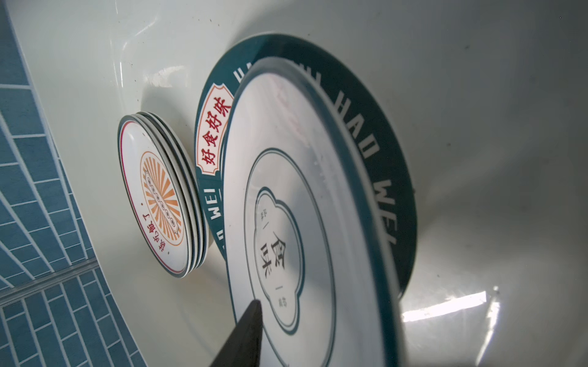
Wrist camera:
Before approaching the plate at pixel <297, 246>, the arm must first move 0 millimeters left and 8 millimeters up.
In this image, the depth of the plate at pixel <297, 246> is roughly 117 millimeters.
